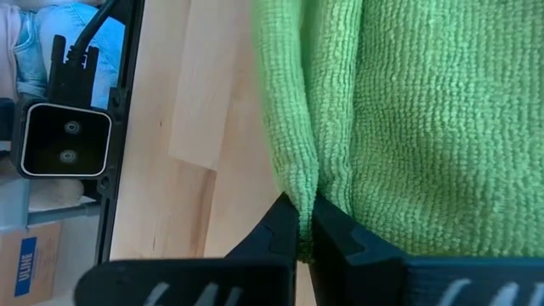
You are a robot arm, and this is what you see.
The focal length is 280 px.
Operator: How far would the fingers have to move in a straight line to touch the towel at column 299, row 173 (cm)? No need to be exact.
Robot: Distance is 2 centimeters.
